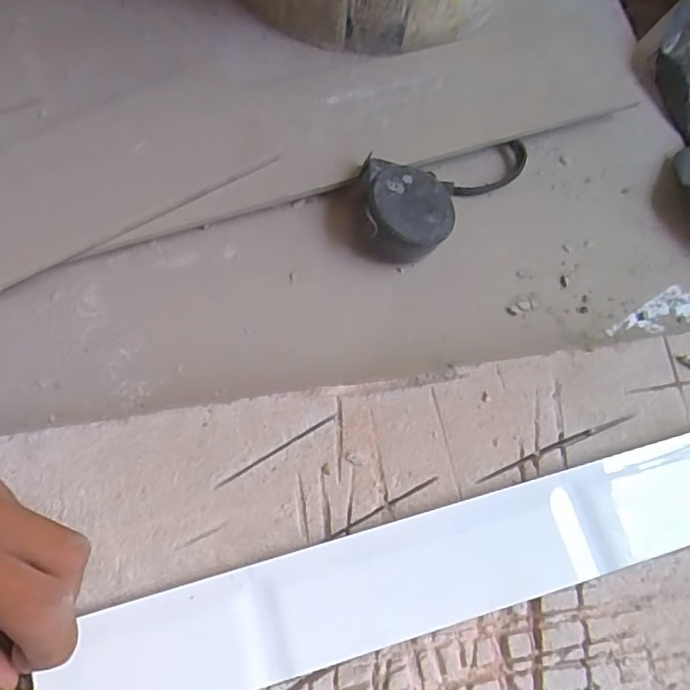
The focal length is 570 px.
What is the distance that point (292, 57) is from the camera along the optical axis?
1.447 feet

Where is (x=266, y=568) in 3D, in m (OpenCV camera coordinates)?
(-0.035, 0.101, 0.255)

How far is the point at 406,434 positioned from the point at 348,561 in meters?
0.067

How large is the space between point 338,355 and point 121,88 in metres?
0.251

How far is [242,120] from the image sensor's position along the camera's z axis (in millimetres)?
403

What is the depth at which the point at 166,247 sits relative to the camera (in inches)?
15.43

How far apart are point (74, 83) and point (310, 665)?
41.0 centimetres

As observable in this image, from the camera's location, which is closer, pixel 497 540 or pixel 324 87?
pixel 497 540

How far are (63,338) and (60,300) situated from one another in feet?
0.085

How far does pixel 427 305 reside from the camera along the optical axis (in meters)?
0.392

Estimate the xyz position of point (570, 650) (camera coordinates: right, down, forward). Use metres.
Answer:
(0.103, 0.139, 0.258)

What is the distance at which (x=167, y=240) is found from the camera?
39.1cm

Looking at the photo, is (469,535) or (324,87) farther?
(324,87)

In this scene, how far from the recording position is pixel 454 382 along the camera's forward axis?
29.8cm

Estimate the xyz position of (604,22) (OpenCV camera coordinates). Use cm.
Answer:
(20.3, -25.3, 44.5)

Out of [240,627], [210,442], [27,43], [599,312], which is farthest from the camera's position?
[27,43]

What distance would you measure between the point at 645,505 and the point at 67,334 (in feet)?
1.145

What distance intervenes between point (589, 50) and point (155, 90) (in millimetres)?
329

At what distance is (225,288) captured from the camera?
388mm

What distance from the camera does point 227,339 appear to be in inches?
14.81

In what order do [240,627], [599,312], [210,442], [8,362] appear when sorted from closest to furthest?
[240,627] < [210,442] < [8,362] < [599,312]

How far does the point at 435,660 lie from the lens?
0.254 m

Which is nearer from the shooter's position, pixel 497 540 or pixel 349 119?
pixel 497 540
